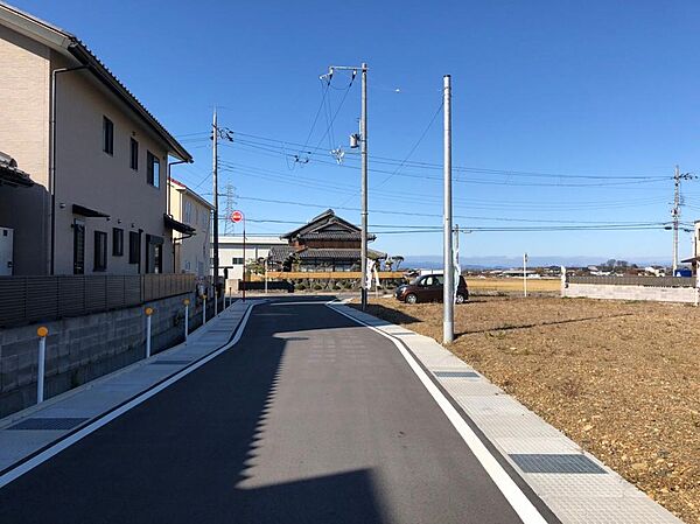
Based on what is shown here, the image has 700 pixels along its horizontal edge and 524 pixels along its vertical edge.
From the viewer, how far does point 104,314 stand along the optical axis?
39.4 ft

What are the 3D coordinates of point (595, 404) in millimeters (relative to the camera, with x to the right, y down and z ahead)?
(3324, 1927, 8375)

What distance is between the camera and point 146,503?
4801 mm

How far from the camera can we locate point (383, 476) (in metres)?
5.45

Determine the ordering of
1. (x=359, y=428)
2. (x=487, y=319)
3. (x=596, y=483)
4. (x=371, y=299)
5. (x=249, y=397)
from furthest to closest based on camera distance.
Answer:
(x=371, y=299)
(x=487, y=319)
(x=249, y=397)
(x=359, y=428)
(x=596, y=483)

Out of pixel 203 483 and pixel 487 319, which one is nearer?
pixel 203 483

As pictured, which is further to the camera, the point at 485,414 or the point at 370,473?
the point at 485,414

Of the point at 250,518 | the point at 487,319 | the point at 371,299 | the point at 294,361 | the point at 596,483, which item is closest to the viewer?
the point at 250,518

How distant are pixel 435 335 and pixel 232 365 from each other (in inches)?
295

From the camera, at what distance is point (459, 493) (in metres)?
5.07

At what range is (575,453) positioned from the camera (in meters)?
6.25

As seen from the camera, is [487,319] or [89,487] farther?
[487,319]

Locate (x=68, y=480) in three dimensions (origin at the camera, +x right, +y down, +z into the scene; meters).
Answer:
(-2.43, 1.88, 5.33)

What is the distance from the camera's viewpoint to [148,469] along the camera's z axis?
5625mm

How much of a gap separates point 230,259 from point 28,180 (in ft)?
220

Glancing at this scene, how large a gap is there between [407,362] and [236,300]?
1183 inches

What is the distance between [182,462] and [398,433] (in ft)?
7.92

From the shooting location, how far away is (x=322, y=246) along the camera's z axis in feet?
209

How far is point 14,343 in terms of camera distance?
8383 mm

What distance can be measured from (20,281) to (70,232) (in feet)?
19.9

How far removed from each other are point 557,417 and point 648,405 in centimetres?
142

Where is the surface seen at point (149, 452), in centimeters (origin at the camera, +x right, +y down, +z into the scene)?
(-200, 190, 619)

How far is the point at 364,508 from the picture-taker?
4.72 metres
